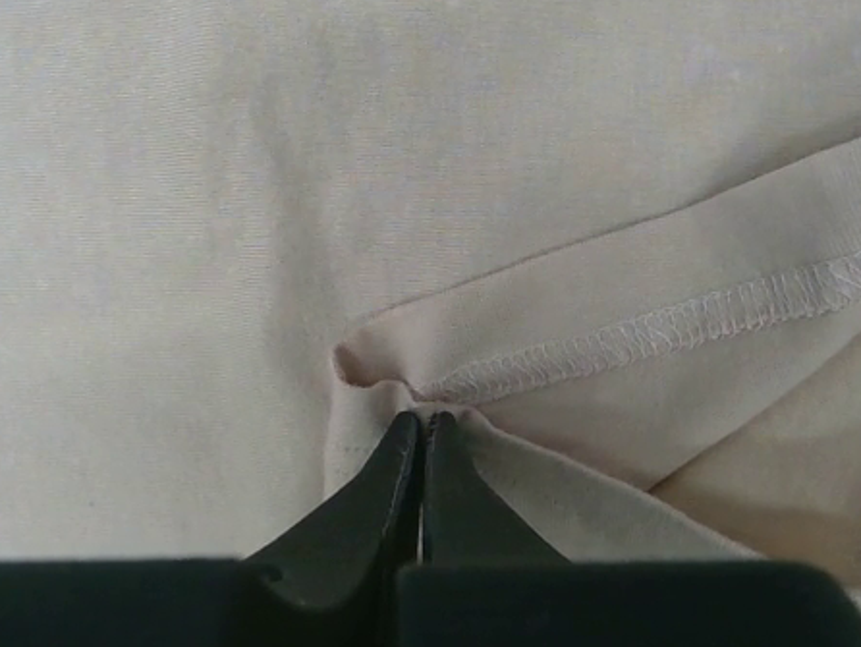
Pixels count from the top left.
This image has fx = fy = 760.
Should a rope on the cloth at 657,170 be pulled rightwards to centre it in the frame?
no
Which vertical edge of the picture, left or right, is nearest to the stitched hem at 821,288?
right
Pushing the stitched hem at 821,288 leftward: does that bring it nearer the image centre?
yes
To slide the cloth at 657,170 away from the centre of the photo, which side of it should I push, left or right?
left
